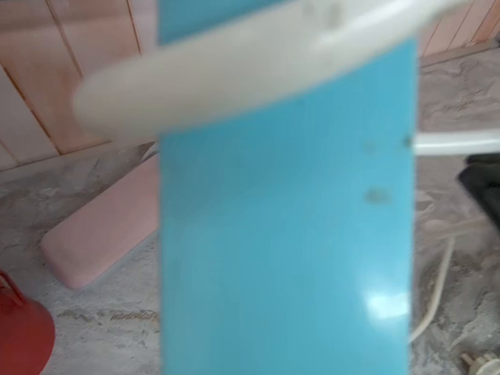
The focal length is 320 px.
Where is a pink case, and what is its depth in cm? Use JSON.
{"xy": [102, 231], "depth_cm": 33.6}
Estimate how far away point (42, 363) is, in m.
0.30
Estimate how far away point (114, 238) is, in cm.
33.6
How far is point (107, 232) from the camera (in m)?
0.34
